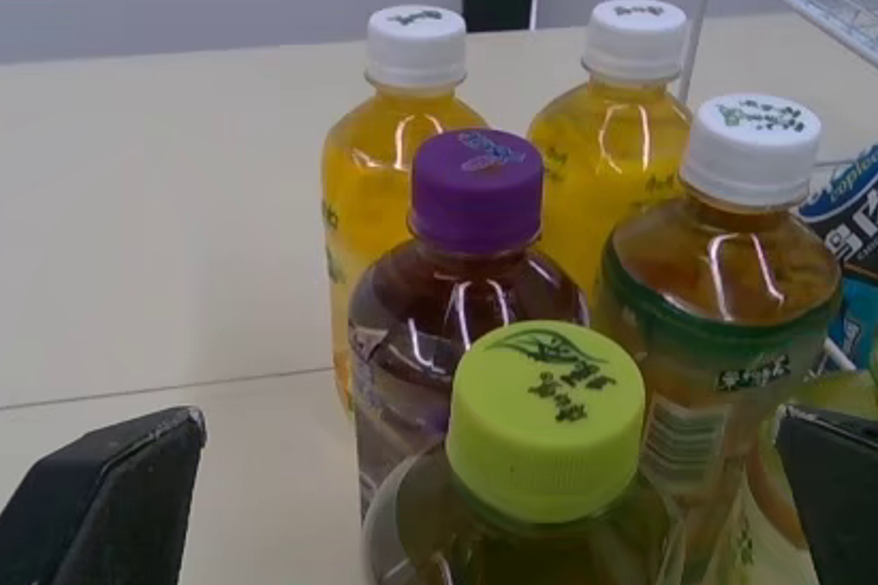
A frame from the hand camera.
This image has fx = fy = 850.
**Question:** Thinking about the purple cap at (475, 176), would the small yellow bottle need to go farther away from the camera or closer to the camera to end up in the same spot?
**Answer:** Closer.

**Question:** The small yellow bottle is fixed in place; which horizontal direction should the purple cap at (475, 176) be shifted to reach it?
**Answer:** Right.

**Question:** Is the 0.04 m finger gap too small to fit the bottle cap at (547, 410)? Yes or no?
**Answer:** No.

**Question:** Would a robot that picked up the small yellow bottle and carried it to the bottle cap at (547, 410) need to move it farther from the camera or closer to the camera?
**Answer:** Closer.

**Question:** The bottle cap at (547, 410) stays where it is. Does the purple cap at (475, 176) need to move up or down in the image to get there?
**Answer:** Down.

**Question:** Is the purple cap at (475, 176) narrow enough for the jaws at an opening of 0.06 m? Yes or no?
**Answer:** Yes.

